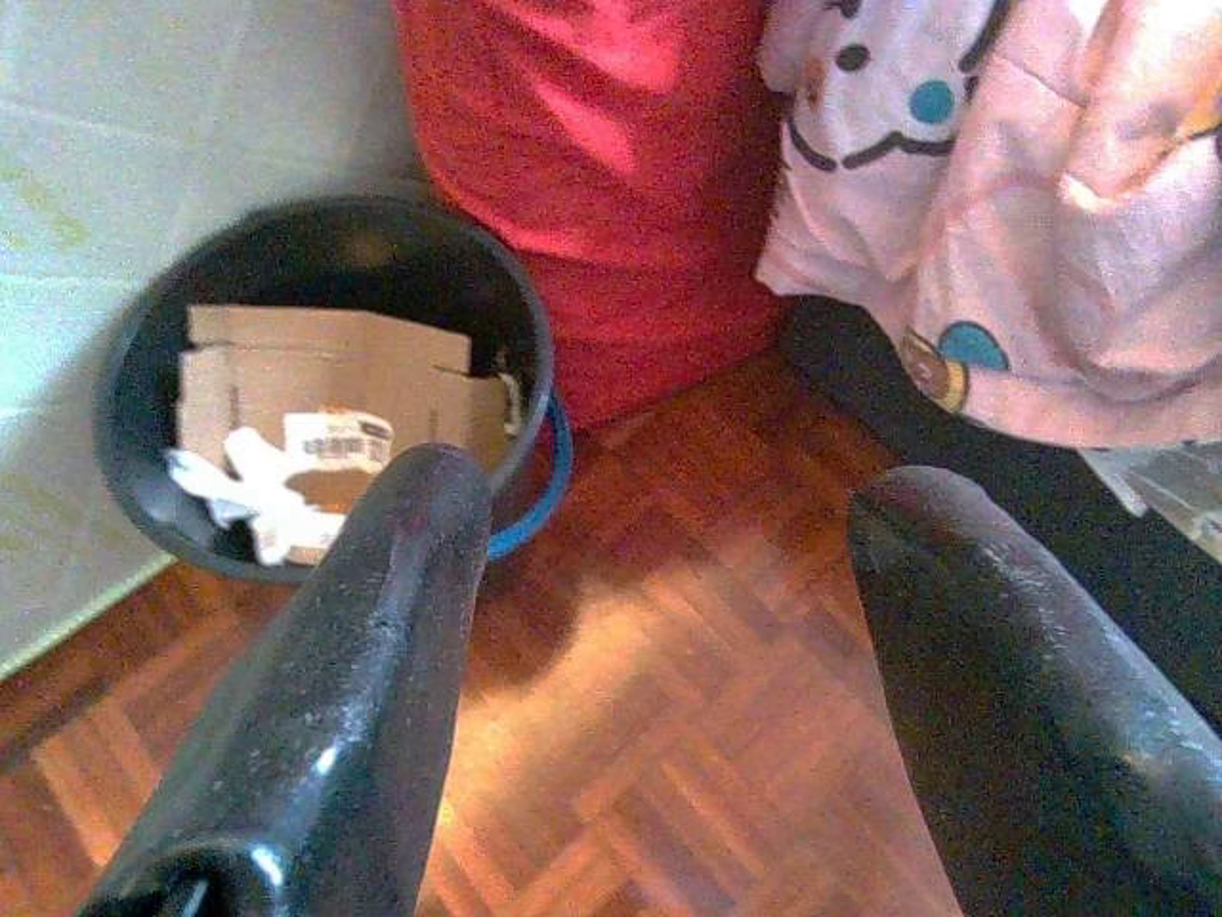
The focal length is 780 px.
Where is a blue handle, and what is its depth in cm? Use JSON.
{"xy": [562, 440], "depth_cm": 59.9}
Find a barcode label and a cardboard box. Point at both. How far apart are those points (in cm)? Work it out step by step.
Barcode label: at (333, 440), depth ≈ 63.1 cm
Cardboard box: at (260, 363), depth ≈ 59.2 cm
Difference in the image plane ≈ 7.1 cm
Depth difference = 63.1 - 59.2 = 3.9 cm
Total distance = √(difference in the image plane² + depth difference²) = √(7.1² + 3.9²) = 8.1 cm
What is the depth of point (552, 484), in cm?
56.1
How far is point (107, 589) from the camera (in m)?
0.705
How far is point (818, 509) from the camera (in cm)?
77.0
